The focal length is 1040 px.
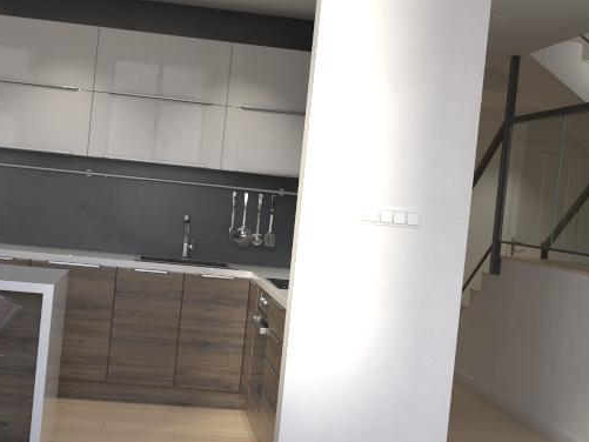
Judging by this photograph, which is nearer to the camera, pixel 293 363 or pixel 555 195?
pixel 293 363

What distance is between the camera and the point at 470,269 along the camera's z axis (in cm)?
812

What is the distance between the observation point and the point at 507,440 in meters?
6.23

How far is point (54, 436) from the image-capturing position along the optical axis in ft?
17.2

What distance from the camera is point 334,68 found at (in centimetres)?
450

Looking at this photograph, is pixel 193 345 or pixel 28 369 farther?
pixel 193 345

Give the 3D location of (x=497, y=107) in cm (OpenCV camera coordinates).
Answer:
(215, -120, 1103)

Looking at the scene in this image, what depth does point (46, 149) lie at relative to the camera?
6374mm

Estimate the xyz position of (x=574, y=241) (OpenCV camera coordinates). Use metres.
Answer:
(1.67, 0.12, 6.21)

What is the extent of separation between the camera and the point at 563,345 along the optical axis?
630 cm

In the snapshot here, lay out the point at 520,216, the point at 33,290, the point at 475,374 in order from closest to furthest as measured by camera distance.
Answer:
the point at 33,290 → the point at 520,216 → the point at 475,374

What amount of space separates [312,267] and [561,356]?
8.05 ft

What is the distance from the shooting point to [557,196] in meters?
6.53

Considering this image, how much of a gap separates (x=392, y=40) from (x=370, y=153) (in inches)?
19.6

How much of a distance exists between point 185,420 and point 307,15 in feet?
8.82

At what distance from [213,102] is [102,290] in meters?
1.35

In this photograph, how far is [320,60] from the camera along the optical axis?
4.49 meters

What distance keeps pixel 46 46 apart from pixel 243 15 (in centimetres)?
130

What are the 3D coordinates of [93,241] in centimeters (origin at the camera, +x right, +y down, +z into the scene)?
(-130, 13, 675)

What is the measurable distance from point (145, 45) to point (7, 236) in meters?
1.51

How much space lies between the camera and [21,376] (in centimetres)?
456

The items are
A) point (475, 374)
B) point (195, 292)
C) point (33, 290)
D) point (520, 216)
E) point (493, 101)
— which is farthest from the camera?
point (493, 101)

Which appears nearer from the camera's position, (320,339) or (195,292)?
(320,339)
